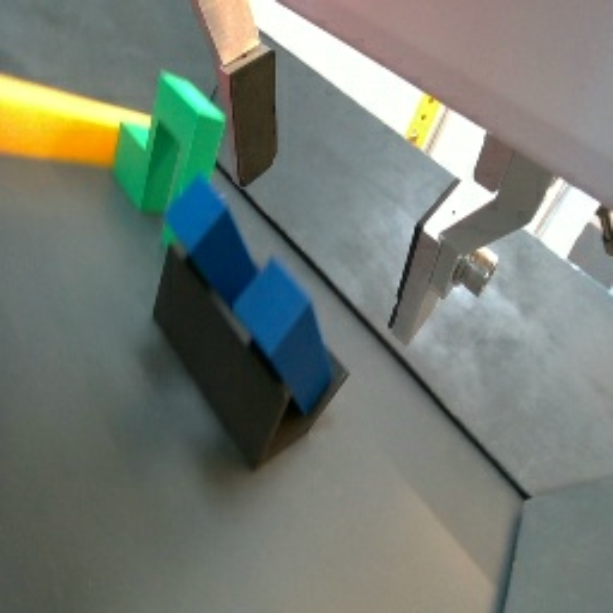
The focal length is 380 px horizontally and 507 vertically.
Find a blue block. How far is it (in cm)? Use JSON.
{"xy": [278, 317], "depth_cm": 18.8}
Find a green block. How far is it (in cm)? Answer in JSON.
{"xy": [154, 166], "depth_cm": 35.6}
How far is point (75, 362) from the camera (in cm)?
21.9
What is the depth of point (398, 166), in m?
0.498
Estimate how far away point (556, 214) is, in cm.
50.3
